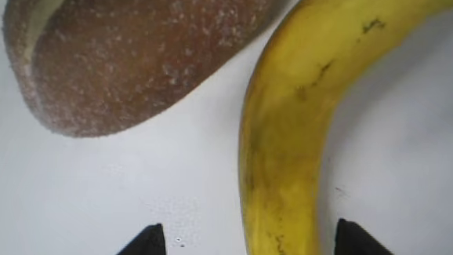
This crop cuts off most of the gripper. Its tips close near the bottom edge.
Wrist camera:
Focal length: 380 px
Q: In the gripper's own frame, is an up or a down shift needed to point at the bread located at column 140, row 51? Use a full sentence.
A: In gripper coordinates, the vertical direction toward the bread located at column 140, row 51 is up.
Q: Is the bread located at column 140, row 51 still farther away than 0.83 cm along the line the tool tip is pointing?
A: Yes.
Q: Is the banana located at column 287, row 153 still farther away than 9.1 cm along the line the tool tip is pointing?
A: No.
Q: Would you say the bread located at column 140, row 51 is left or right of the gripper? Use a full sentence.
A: For alignment with the bread located at column 140, row 51, the direction of travel is left.
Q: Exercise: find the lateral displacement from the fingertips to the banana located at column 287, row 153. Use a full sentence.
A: The side-to-side move that centers the gripper on the banana located at column 287, row 153 is 1.6 cm right.
